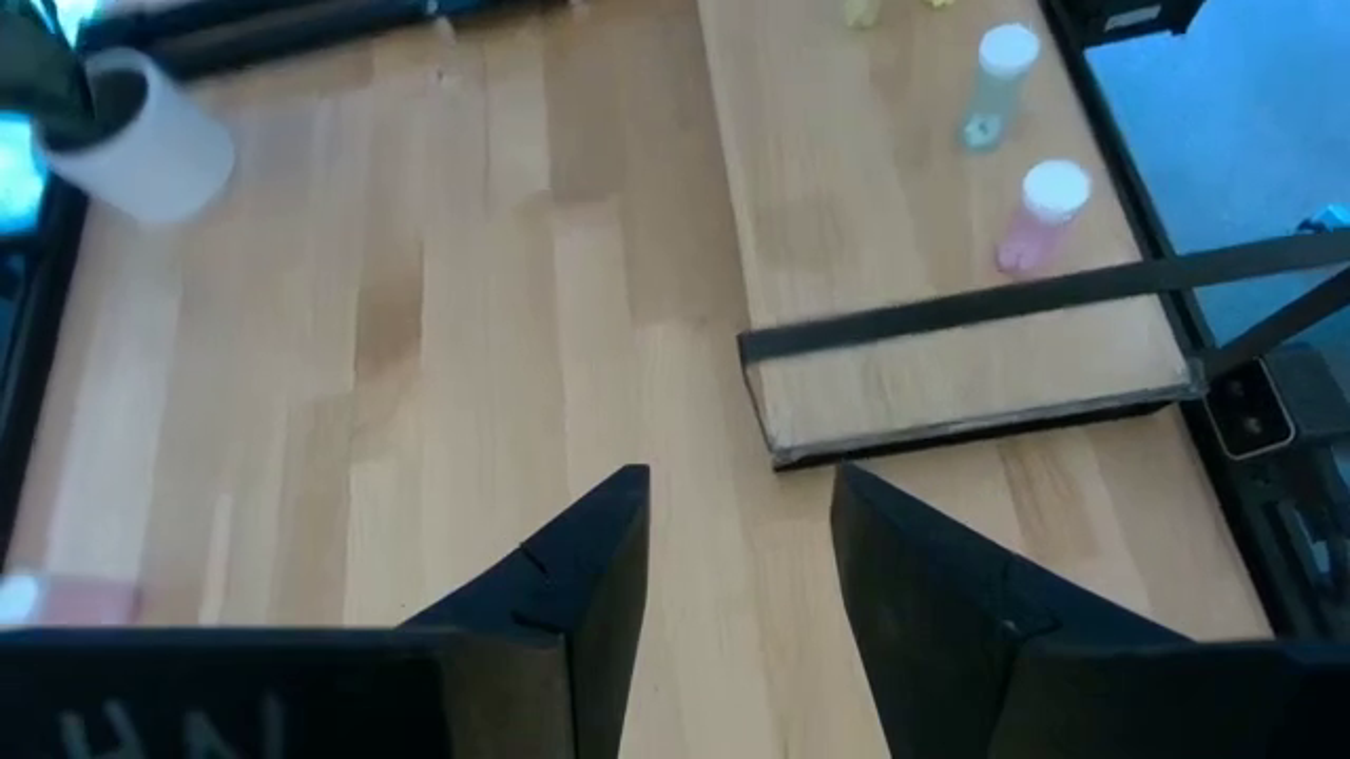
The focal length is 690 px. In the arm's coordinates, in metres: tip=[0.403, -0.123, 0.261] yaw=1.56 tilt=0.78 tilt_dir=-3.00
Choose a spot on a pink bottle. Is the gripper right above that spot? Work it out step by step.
Pink bottle: pixel (45, 599)
Going straight down, the gripper lands at: (781, 634)
Error right in the picture ≈ -0.389 m
Error up in the picture ≈ 0.017 m
Picture right, in the arm's axes = (cos(yaw), sin(yaw)) = (cos(1.56), sin(1.56)) = (0.011, 1.000)
Picture up, in the arm's axes = (-sin(yaw), cos(yaw)) = (-1.000, 0.011)
Move = error right × picture right + error up × picture up = -0.389 × (0.011, 1.000) + 0.017 × (-1.000, 0.011) = (-0.021, -0.389) m
Goal = tip + move = (0.403, -0.123) + (-0.021, -0.389) = (0.382, -0.512) m
Length of the move = √((-0.021)² + (-0.389)²) = 0.390 m
Lined up (within 0.02 m)? 0.390 ≥ 0.02, so no
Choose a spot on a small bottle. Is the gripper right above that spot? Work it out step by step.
Small bottle: pixel (1057, 186)
Going straight down, the gripper lands at: (781, 634)
Error right in the picture ≈ 0.130 m
Error up in the picture ≈ 0.169 m
Picture right, in the arm's axes = (cos(yaw), sin(yaw)) = (cos(1.56), sin(1.56)) = (0.011, 1.000)
Picture up, in the arm's axes = (-sin(yaw), cos(yaw)) = (-1.000, 0.011)
Move = error right × picture right + error up × picture up = 0.130 × (0.011, 1.000) + 0.169 × (-1.000, 0.011) = (-0.168, 0.132) m
Goal = tip + move = (0.403, -0.123) + (-0.168, 0.132) = (0.235, 0.009) m
Length of the move = √((-0.168)² + 0.132²) = 0.214 m
Lined up (within 0.02 m)? 0.214 ≥ 0.02, so no
